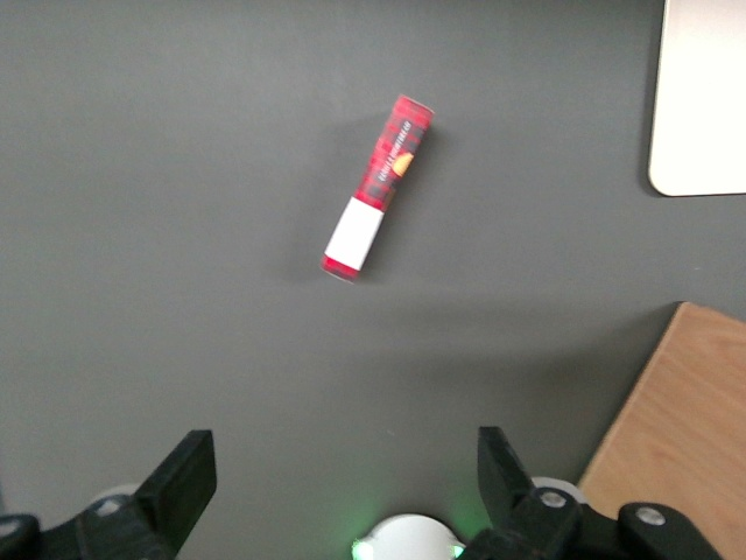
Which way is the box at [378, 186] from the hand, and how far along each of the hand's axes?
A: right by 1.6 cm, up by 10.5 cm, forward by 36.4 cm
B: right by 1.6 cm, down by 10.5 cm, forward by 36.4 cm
A
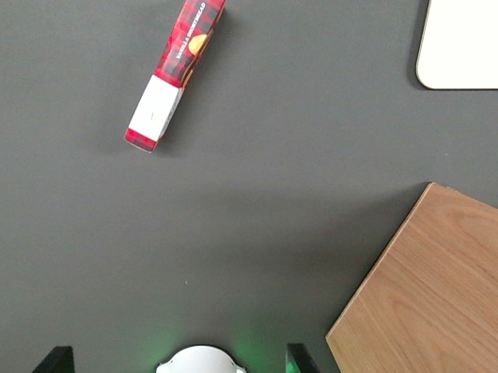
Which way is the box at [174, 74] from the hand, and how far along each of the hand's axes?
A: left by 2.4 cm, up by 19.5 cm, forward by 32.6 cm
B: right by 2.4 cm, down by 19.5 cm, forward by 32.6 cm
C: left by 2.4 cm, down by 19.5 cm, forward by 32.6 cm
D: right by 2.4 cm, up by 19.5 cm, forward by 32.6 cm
A
